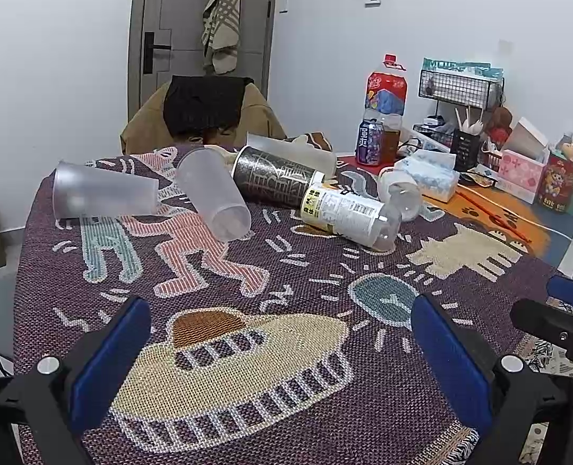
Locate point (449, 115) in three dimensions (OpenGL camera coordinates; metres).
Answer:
(0.597, 0.414, -1.029)

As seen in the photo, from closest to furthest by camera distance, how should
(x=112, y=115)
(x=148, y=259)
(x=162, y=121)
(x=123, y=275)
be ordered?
(x=123, y=275) < (x=148, y=259) < (x=162, y=121) < (x=112, y=115)

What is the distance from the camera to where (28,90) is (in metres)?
1.18

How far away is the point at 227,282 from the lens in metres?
0.35

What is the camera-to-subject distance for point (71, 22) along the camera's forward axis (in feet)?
3.75

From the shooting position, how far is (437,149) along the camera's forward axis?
36.03 inches

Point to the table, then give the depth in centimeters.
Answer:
[385, 449], 18.9 centimeters

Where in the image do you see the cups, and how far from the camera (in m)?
(213, 194), 0.418 m

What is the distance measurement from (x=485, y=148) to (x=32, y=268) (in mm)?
1084

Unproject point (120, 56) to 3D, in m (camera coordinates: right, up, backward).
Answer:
(-0.894, 0.931, -1.397)

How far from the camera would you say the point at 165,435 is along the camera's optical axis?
0.18 meters

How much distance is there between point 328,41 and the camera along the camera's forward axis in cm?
145.5

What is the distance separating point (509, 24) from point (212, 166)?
1.06m

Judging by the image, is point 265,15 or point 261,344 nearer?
point 261,344

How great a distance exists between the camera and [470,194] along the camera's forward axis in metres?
0.71

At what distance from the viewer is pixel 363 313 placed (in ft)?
1.06

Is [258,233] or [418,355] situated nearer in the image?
[418,355]

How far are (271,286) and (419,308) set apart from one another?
0.820 feet

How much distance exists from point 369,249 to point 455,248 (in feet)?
0.48
